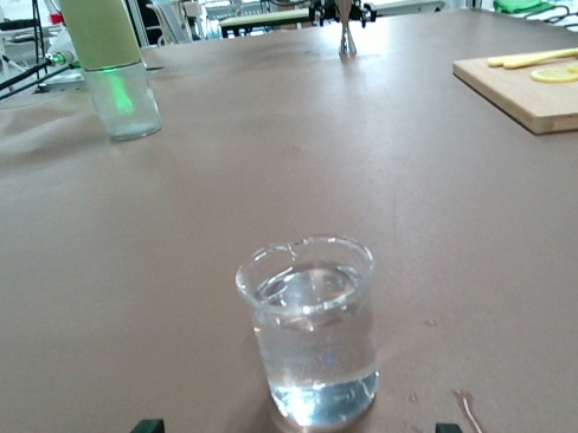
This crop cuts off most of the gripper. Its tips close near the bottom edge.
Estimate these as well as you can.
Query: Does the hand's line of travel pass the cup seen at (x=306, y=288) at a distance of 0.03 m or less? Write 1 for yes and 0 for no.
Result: 0
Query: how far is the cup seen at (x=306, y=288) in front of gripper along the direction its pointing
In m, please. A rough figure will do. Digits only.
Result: 0.02
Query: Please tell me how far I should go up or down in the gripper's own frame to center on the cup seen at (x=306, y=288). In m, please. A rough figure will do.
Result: 0.05 up
